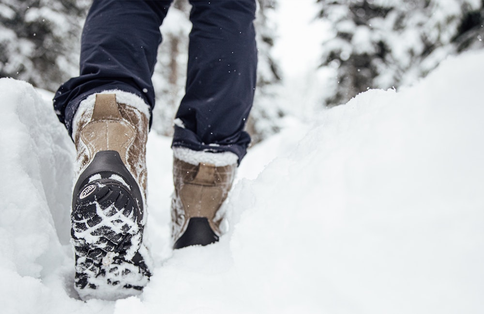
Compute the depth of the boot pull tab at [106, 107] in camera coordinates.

~726 millimeters

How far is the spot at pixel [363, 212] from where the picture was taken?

~537 millimeters

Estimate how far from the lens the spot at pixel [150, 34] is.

~836 millimeters

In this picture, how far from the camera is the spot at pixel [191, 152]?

~863 millimeters

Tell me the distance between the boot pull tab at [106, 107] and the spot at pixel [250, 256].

~343 millimeters

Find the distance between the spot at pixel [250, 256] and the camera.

~613 millimeters

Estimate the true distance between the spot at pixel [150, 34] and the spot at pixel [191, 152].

~241 millimeters

